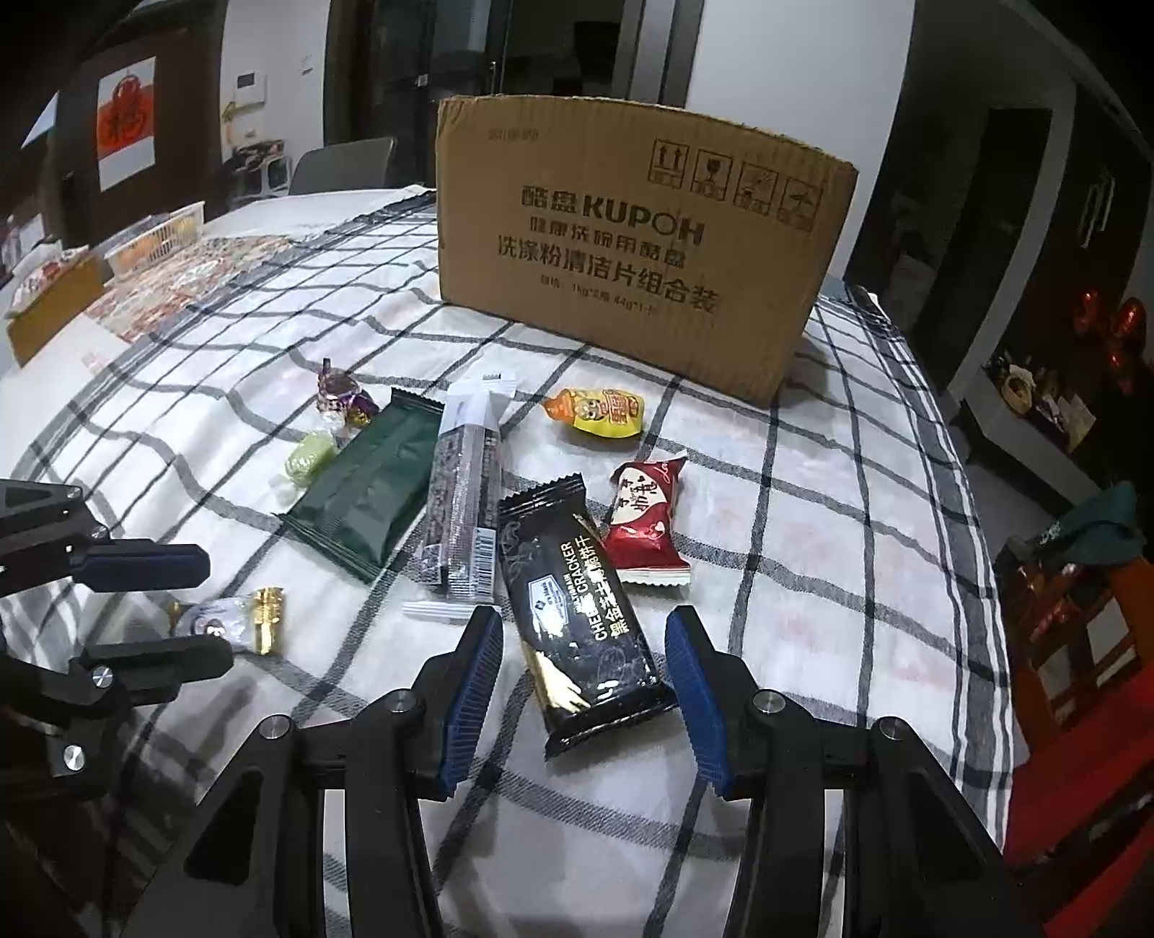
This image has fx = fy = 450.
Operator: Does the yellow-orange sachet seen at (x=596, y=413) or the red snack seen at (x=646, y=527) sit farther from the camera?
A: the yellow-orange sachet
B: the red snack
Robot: A
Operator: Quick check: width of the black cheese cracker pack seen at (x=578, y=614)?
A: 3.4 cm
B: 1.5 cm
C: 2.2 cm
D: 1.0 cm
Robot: A
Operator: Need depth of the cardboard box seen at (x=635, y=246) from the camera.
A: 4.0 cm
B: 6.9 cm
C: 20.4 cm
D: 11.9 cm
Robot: C
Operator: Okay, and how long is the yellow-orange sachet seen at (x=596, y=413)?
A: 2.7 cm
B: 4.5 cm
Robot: B
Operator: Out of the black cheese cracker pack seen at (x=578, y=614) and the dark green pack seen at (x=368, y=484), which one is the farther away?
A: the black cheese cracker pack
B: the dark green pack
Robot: B
